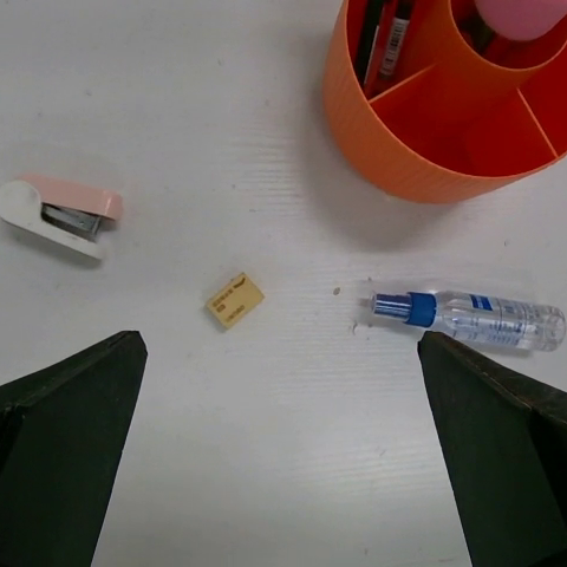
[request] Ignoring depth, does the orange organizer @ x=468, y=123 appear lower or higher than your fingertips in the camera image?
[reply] higher
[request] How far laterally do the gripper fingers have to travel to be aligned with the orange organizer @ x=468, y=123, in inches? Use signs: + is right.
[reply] +4.0
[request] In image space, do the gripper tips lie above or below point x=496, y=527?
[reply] above
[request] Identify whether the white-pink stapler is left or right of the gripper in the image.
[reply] left
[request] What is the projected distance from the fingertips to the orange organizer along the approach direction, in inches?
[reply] 6.0
